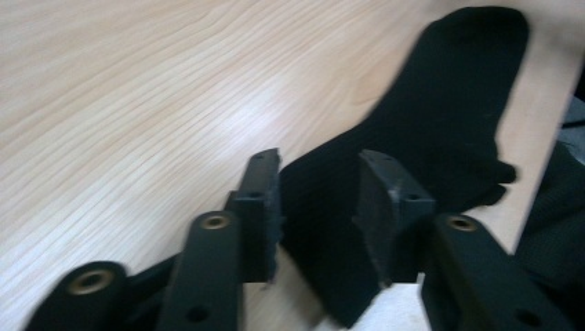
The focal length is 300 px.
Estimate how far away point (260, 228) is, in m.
0.077
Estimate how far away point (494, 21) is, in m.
0.265
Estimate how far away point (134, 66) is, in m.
0.187
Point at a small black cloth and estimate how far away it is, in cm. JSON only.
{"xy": [429, 126], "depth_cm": 19.9}
